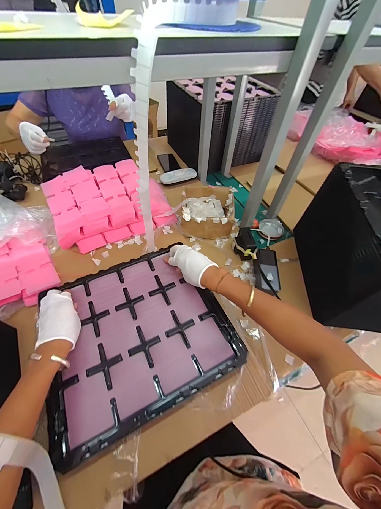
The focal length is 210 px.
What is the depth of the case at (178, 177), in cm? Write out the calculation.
Edges: (159, 180), (196, 172)
True size: about 16.0 cm
Size in the image = sqrt((196 - 159)^2 + (180 - 172)^2) = 38 px
Depth = focal length * true size / size in the image = 210 * 16.0 / 38 = 88.4 cm
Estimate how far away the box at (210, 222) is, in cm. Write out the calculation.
Edges: (181, 212), (235, 212)
True size: about 18.0 cm
Size in the image = 235 - 181 = 54 px
Depth = focal length * true size / size in the image = 210 * 18.0 / 54 = 70.0 cm
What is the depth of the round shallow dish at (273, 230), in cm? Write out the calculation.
Edges: (258, 228), (284, 229)
True size: about 9.0 cm
Size in the image = sqrt((284 - 258)^2 + (229 - 228)^2) = 26 px
Depth = focal length * true size / size in the image = 210 * 9.0 / 26 = 72.7 cm
